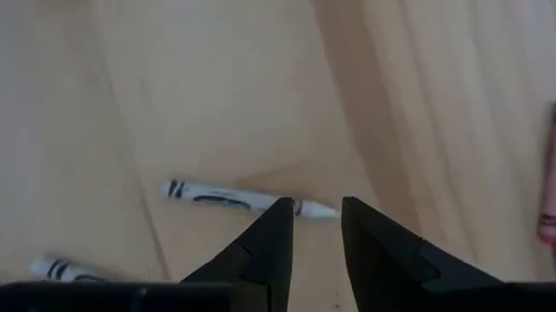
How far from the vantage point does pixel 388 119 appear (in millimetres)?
192

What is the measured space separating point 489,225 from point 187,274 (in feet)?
0.567

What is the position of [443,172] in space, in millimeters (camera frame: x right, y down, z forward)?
(94, 10, 196)

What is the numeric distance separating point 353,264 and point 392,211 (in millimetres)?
109

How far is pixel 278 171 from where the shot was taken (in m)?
0.186

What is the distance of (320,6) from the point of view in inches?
7.31

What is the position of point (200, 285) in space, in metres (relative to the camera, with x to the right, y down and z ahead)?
(-0.008, 0.013, 0.036)

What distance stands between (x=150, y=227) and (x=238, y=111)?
75 millimetres

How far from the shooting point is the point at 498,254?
202 millimetres

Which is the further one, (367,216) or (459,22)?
(459,22)

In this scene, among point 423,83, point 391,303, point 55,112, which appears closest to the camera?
point 391,303

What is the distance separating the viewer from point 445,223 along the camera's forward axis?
0.197m

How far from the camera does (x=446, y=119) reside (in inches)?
7.70

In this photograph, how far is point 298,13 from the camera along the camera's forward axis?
184mm

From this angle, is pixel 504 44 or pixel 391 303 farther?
pixel 504 44

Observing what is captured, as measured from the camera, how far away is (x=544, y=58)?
201 mm

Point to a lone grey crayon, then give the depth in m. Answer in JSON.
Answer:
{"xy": [246, 200], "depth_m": 0.184}

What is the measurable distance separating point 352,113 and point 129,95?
116 millimetres
